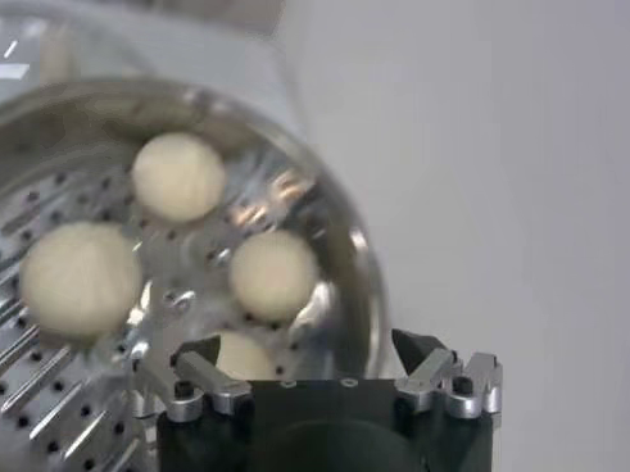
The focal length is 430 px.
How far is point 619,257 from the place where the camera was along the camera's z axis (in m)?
0.377

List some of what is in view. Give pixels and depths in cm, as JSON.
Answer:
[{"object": "baozi", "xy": [81, 277], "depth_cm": 25.7}]

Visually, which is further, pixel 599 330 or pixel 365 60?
pixel 365 60

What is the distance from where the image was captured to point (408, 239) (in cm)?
56.0

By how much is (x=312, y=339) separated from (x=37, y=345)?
19.4 cm

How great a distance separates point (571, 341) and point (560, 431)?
8.7cm

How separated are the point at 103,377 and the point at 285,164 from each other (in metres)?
0.215

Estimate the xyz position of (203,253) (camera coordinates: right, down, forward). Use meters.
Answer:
(-0.093, 0.014, 0.348)

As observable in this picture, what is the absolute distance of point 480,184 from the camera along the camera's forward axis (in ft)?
1.572

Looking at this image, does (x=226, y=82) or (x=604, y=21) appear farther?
(x=226, y=82)

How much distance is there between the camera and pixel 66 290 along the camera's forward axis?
0.833 feet

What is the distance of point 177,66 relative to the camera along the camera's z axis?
25.61 inches

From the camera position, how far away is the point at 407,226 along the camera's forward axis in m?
0.560

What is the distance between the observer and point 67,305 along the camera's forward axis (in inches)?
9.98

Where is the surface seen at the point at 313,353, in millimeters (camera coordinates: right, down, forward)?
(-1, 94, 341)

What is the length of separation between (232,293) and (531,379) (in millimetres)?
312

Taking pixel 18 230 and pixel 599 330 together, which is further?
pixel 599 330

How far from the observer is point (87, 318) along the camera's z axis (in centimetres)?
26.0
